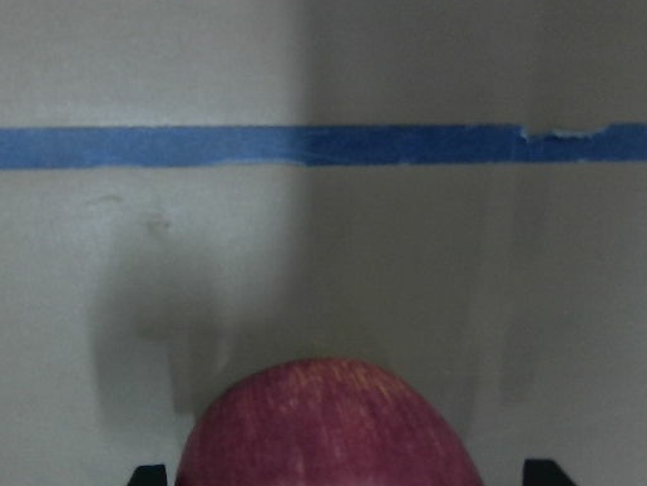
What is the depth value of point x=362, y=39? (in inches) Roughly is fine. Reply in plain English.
Point x=362, y=39 has a depth from the camera of 6 in.
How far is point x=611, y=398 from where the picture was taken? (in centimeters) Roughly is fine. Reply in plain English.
From the viewpoint of this photo, point x=611, y=398 is 18 cm away.
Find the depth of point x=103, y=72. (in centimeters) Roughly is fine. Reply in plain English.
Looking through the camera, point x=103, y=72 is about 14 cm away.
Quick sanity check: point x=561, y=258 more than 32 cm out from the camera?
no
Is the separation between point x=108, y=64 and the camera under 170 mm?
yes
